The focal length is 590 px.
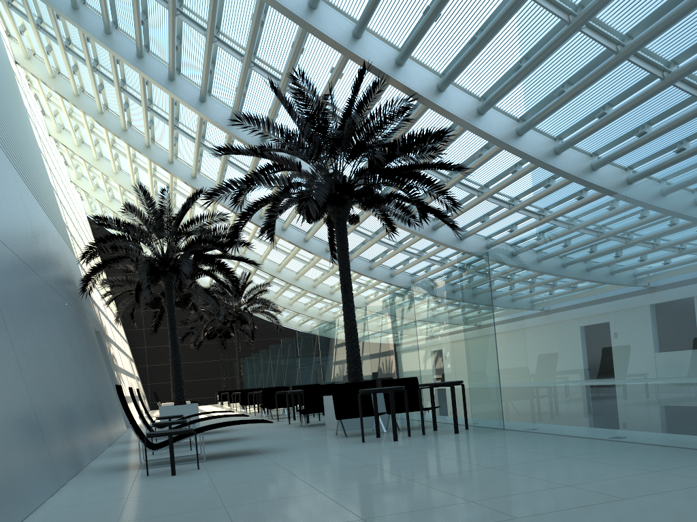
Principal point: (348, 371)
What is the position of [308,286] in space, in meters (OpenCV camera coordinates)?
(-1.99, -4.25, 29.69)

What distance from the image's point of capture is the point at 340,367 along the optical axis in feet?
54.9

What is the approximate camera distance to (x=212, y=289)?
22630 mm

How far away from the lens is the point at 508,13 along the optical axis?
30.9 ft

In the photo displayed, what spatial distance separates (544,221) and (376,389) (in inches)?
391

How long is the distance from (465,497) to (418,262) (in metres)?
18.2

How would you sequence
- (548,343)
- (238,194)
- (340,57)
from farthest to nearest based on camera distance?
(340,57) > (238,194) > (548,343)

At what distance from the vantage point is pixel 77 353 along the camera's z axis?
12.1m

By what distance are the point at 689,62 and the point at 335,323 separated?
33.2 ft

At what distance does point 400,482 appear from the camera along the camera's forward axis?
5.22m

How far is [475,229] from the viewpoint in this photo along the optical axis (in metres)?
17.7

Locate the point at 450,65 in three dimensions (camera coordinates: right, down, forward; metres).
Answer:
(1.99, -5.99, 11.62)

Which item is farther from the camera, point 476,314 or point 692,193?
point 476,314

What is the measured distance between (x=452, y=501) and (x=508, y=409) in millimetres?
4574

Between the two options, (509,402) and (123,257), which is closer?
(509,402)

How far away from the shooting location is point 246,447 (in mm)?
9495

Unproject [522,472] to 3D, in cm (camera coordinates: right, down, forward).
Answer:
(153, 89, 523)

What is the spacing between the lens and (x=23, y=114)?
17.3 m

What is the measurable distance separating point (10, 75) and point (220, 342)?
70.9ft

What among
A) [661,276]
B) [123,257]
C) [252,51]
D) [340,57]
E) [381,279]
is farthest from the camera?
[381,279]

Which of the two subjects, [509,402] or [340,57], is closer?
[509,402]

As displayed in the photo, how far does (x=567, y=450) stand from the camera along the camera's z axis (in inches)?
246

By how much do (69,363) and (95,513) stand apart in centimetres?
624
